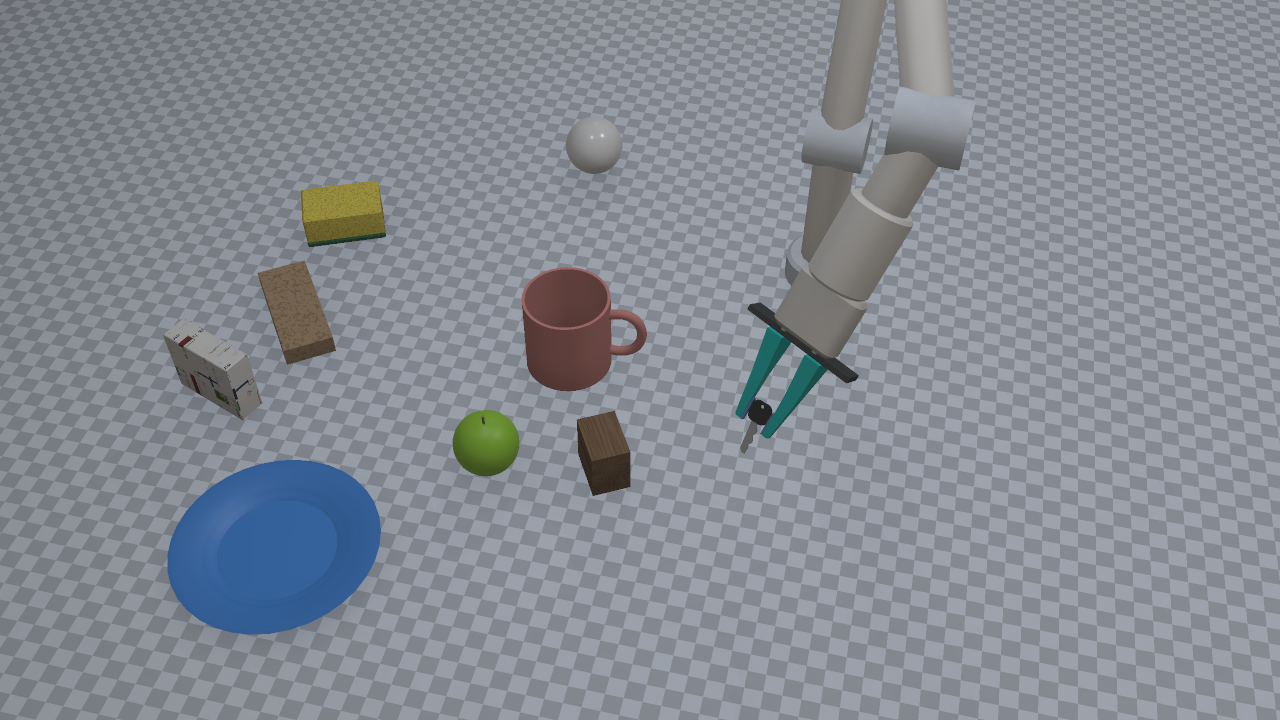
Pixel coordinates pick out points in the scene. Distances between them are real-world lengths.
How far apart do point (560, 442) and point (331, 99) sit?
0.638m

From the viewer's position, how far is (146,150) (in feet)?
5.153

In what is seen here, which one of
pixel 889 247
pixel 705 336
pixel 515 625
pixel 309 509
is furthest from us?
pixel 705 336

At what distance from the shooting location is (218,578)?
115.4 cm

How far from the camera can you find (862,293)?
3.464 feet

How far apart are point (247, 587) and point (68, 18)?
3.287 ft

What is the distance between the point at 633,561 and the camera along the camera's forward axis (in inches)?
46.26

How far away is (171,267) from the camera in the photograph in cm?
143.2

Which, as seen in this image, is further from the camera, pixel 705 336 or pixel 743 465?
pixel 705 336

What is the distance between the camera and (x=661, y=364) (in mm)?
1339

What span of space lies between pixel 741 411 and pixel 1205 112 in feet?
2.868

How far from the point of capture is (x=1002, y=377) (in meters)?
1.329

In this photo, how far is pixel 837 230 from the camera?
41.19 inches

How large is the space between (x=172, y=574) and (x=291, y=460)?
0.152 m

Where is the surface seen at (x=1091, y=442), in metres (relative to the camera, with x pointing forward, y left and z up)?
(1.272, -0.443, -0.081)

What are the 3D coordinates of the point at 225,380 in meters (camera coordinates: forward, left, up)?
(1.244, 0.398, -0.020)
